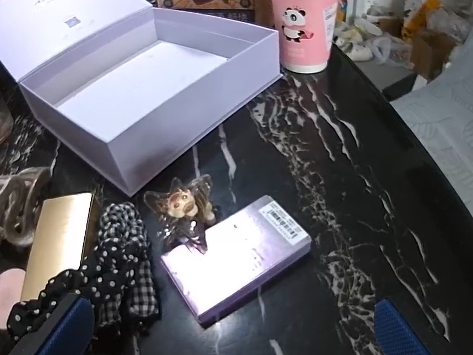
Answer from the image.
Query: Does dragging the pink round compact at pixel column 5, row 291 leftward take it away from the middle of the image?
Result: Yes
Query: To slide the pink round compact to the horizontal centre of the photo, which way should it move, left or right?
Result: Right
